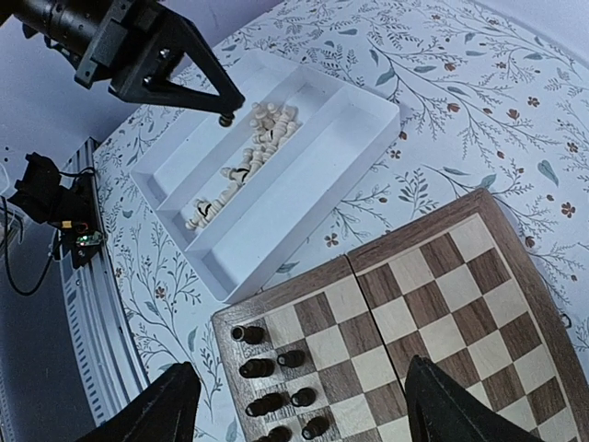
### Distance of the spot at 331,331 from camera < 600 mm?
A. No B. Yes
B

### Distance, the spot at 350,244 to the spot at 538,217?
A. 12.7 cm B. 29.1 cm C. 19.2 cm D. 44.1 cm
C

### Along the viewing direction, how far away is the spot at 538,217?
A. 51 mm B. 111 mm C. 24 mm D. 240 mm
D

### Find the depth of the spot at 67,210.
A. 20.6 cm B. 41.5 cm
B

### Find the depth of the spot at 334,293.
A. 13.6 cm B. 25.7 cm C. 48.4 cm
B

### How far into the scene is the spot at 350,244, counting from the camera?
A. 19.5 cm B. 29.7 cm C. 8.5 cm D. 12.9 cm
B

